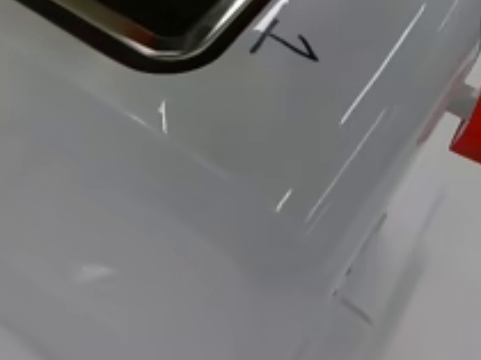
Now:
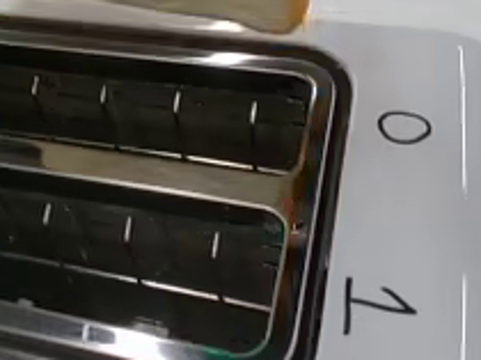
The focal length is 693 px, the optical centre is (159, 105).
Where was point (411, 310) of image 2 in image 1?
[313, 57]
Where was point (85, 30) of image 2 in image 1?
out of view
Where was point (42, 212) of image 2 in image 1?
out of view
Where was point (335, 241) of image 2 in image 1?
out of view
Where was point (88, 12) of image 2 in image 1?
out of view
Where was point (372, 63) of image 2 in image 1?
out of view
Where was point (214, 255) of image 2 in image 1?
out of view
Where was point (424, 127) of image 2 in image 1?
out of view
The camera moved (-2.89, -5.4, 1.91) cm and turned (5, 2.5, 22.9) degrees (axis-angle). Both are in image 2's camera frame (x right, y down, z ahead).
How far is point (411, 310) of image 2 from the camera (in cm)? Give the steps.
In image 1: (313, 57)
Lens distortion: small
Without the rotation = (313, 57) rotated by (-5, -2.5, -22.9) degrees = (263, 67)
Shift in y = 67 - 310 = -243 px
Pixels from centre = 67 - 105 = -38 px
Depth = (focal length * move down - pixels from centre * move ahead) / shift = (693 * (-5.4) - (-38) * 1.91) / (-243) = (-3742.2 - (-72.58)) / (-243) = -3669.62 / (-243) = 15.1 cm
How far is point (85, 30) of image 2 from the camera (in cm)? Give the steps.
In image 1: out of view, so can't triangulate
Depth by eye ≈ 23.1 cm
